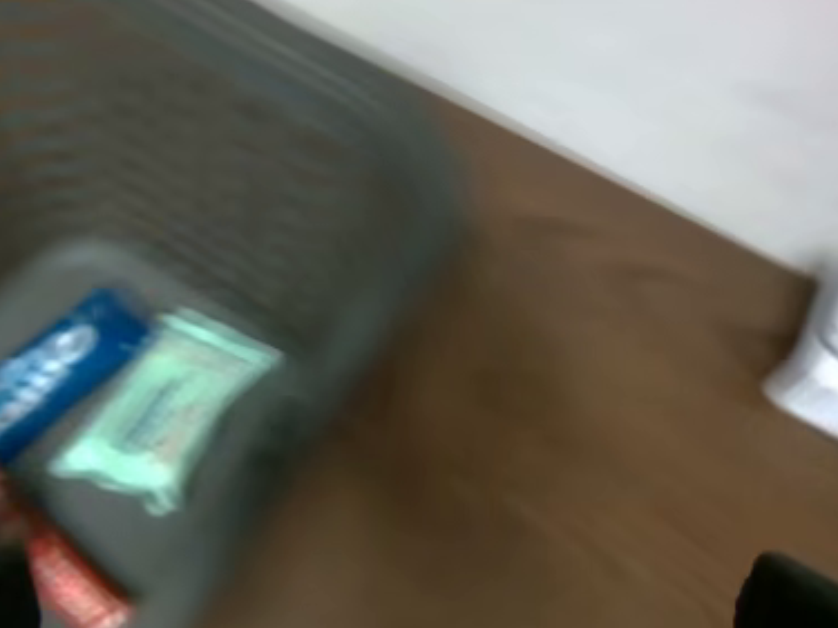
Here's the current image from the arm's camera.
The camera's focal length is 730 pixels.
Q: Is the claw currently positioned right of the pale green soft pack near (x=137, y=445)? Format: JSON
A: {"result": true}
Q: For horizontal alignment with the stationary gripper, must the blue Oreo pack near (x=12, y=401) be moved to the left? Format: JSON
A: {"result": false}
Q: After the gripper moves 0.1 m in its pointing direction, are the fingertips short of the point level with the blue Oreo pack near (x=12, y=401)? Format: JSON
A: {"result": true}
